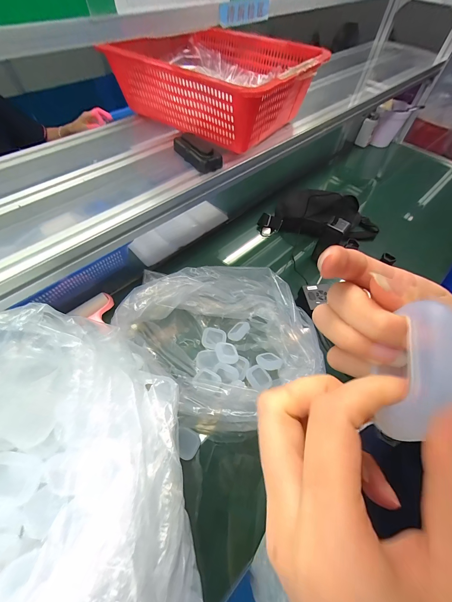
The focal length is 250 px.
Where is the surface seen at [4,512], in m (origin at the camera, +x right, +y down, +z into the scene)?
(-0.229, 0.218, 0.262)

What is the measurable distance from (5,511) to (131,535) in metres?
0.166

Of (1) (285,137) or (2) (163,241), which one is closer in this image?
(1) (285,137)

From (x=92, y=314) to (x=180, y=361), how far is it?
0.763 ft

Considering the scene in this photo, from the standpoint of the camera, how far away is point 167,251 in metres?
0.786

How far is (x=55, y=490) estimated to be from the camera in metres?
0.284

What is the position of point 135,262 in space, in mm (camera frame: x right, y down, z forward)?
(-267, -115, 745)

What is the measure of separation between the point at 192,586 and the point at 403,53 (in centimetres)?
164.9

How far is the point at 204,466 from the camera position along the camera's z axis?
836 millimetres

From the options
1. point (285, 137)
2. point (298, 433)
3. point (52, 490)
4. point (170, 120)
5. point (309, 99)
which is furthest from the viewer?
point (309, 99)

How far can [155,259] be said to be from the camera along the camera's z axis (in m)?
0.780

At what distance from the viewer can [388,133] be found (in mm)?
1127

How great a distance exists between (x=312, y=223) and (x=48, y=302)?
0.767 metres

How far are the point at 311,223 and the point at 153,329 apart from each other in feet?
1.908

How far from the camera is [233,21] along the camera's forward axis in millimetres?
444

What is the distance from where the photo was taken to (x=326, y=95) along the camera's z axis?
76.6cm

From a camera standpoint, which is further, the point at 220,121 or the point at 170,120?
the point at 170,120

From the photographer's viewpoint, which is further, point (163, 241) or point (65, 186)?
point (163, 241)

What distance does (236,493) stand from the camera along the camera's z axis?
917 millimetres

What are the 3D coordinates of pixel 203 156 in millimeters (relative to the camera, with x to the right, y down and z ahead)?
(-40, -258, 451)

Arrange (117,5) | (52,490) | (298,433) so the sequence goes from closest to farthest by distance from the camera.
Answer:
(298,433), (52,490), (117,5)

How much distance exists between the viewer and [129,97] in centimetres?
54.1

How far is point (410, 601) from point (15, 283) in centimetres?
43.6
